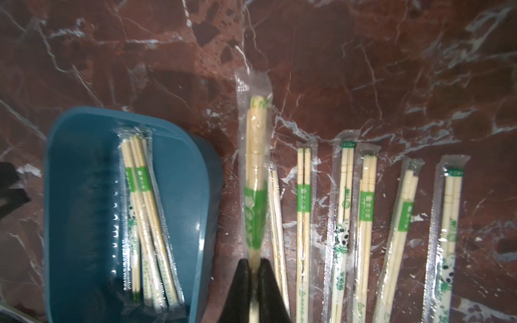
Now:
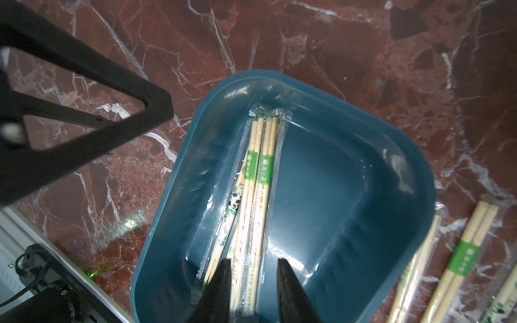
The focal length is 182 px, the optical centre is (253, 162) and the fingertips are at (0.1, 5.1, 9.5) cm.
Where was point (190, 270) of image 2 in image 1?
[119, 286]
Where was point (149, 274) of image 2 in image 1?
[76, 301]
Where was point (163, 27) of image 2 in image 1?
[43, 90]
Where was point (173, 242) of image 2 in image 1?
[86, 268]
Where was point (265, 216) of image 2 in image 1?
[158, 217]
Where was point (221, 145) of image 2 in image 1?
[105, 171]
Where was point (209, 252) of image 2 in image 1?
[128, 264]
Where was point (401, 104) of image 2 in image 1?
[223, 93]
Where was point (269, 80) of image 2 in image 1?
[88, 113]
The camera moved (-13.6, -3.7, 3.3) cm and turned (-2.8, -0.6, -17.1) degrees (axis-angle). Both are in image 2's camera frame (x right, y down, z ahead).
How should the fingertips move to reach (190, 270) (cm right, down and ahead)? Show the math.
Same point in image 1: (119, 286)
Lens distortion: small
Corrected for the turn = (119, 286) rotated by (2.8, 0.6, 17.1) degrees = (97, 230)
Parallax in x = 97 - 190 = -93 px
Pixels from centre = 97 - 253 = -156 px
Depth = (focal length * move right - pixels from centre * move ahead) / parallax = (182 * (-13.6) - (-156) * 3.3) / (-93) = (-2475.2 - (-514.8)) / (-93) = -1960.4 / (-93) = 21.1 cm
Right of the camera ~ -7.4 cm
Down from the camera ~ 11.8 cm
From the fingertips = (right, down, depth) - fingertips = (-7.4, 11.8, 21.1) - (0.1, 5.1, 9.5) = (-7.5, 6.7, 11.6) cm
Would the fingertips close on that exact spot? no
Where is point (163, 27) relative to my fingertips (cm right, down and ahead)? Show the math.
Same point in image 1: (43, 90)
Lens distortion: small
Corrected for the turn = (43, 90) rotated by (2.8, 0.6, 17.1) degrees = (74, 21)
Parallax in x = 74 - 163 = -89 px
Pixels from centre = 74 - 253 = -179 px
Depth = (focal length * move right - pixels from centre * move ahead) / parallax = (182 * (-13.6) - (-179) * 3.3) / (-89) = (-2475.2 - (-590.7)) / (-89) = -1884.5 / (-89) = 21.2 cm
Right of the camera ~ -10.5 cm
Down from the camera ~ -14.7 cm
From the fingertips = (right, down, depth) - fingertips = (-10.5, -14.7, 21.2) - (0.1, 5.1, 9.5) = (-10.6, -19.8, 11.7) cm
Would the fingertips close on that exact spot? no
